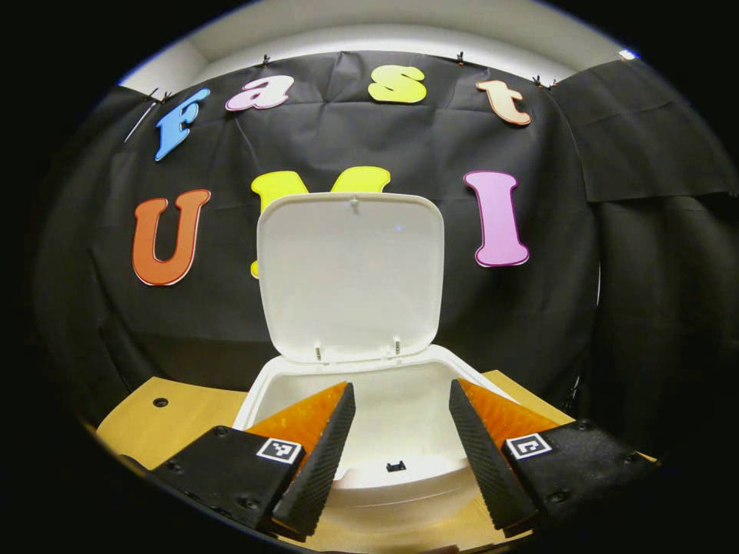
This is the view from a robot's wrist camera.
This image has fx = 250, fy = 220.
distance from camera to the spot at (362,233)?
22.8 centimetres
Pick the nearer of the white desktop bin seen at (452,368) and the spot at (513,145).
The white desktop bin seen at (452,368)
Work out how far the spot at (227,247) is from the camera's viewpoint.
51.6 centimetres
